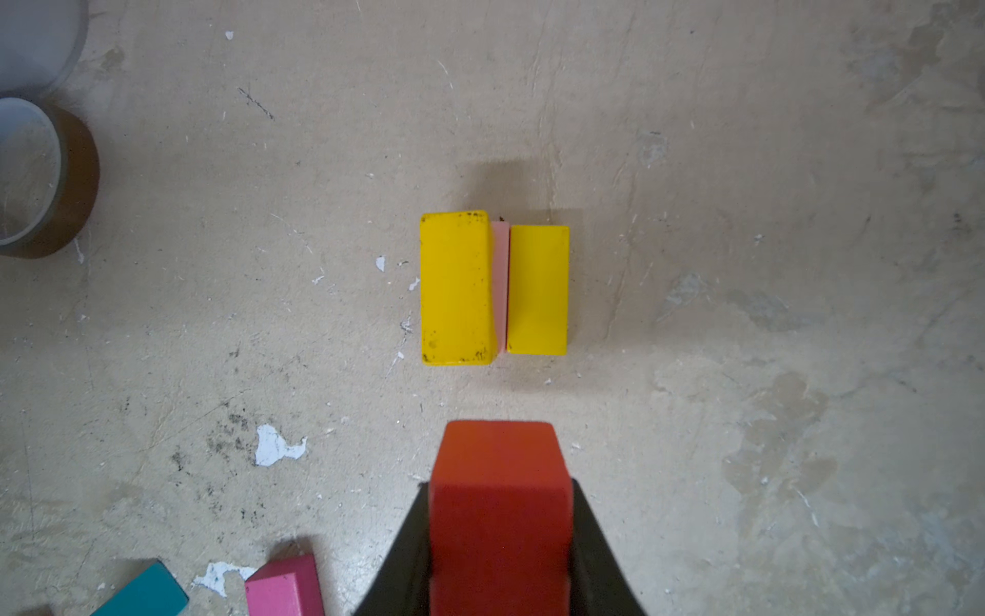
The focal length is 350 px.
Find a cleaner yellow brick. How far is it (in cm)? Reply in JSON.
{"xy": [538, 290], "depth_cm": 16.5}
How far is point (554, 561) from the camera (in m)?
0.071
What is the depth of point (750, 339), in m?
0.167
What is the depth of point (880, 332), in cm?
16.1
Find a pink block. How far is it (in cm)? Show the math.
Pixel: (499, 288)
Opposite edges: (500, 220), (500, 353)
Span in pixels = 353 - 220 = 133 px
Physical span ≈ 6.0 cm
Distance = focal length × physical span / span in pixels = 350 × 6.0 / 133 = 15.8 cm
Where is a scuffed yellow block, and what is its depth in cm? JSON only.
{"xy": [456, 288], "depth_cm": 14.1}
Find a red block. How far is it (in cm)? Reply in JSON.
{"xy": [501, 523], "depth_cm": 7.1}
